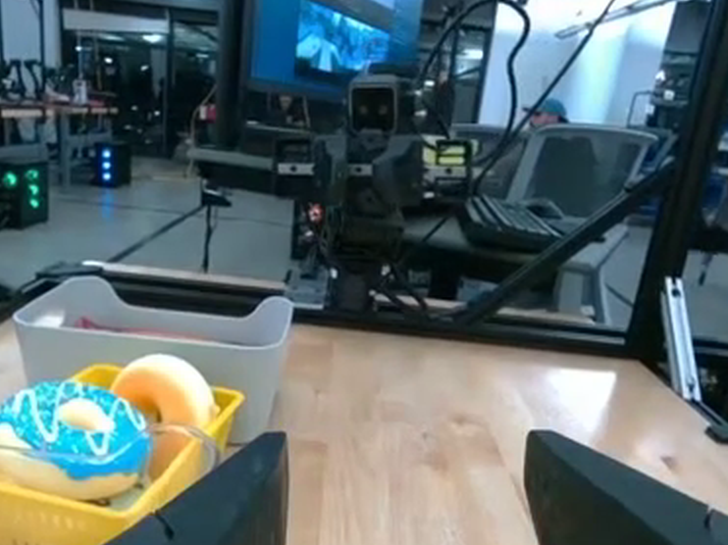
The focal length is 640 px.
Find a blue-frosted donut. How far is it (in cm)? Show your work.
Position in the image: (95, 451)
Opposite edges: (15, 395), (145, 463)
Size in pixels = sqrt((145 - 15)**2 + (463 - 395)**2) = 147 px
Physical size ~ 7.9 cm
Distance = focal length * physical size / size in pixels = 640 * 7.9 / 147 = 34.4 cm
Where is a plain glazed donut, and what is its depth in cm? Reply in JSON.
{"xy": [159, 383], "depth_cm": 39.6}
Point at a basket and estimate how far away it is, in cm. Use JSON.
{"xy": [30, 528], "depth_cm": 31.6}
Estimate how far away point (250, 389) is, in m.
0.458
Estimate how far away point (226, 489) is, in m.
0.082
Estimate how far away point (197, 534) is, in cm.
7.0
